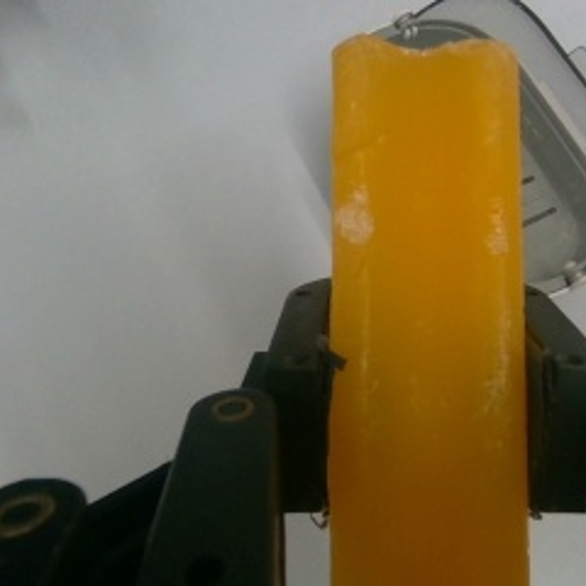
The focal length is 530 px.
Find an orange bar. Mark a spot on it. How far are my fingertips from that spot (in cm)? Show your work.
Where the fingertips would meet: at (409, 323), depth ≈ 11.2 cm
Orange bar: at (428, 306), depth ≈ 8.1 cm
Ahead = object depth - fingertip depth = 8.1 - 11.2 = -3.1 cm
Right of the fingertips ≈ 0.0 cm
Down from the fingertips ≈ -0.4 cm
Total distance = √(ahead² + right² + down²) = √((-3.1)² + 0.0² + (-0.4)²) = 3.1 cm
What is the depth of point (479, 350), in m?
0.080
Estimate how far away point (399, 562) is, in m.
0.078
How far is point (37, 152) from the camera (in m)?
0.239
